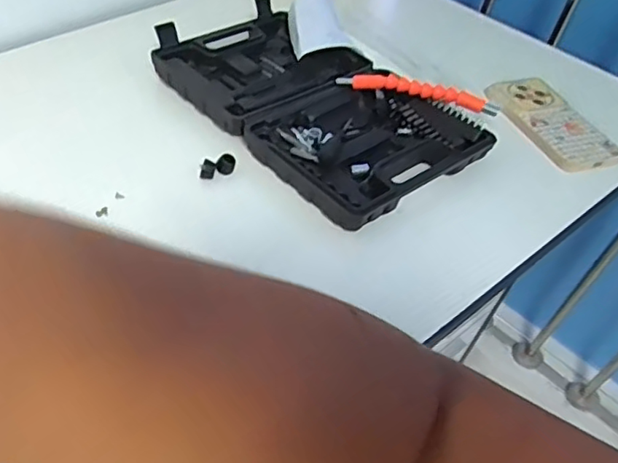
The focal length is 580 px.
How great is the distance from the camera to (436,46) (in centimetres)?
114.5

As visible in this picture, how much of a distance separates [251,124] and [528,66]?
0.573 metres

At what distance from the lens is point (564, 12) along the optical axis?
104.5 centimetres

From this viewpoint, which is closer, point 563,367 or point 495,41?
point 495,41

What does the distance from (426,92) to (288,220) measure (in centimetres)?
21.8

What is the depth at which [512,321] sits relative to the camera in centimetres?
140.3

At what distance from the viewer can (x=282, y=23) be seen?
816mm

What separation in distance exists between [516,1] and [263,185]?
0.721 metres

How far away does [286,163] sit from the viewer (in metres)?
0.577

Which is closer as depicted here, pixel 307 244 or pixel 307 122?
pixel 307 244

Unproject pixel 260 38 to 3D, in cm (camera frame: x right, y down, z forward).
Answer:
(-6.5, -24.4, 76.4)

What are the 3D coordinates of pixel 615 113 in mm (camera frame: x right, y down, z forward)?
(436, -167, 924)

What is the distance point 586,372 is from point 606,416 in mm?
96

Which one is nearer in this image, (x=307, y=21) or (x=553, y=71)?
(x=307, y=21)

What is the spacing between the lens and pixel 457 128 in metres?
0.662

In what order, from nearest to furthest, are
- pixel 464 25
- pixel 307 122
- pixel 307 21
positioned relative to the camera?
pixel 307 122, pixel 307 21, pixel 464 25

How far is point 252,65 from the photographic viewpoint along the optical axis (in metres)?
0.714

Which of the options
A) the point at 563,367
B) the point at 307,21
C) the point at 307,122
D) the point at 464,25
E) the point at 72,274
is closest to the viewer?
the point at 72,274

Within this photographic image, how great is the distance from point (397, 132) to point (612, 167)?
24.3 centimetres

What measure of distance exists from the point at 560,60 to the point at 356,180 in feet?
1.638

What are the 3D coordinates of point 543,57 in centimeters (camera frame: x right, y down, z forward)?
(34.6, -25.8, 95.7)

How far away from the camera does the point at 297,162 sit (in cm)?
58.7

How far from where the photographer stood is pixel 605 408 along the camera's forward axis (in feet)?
4.290
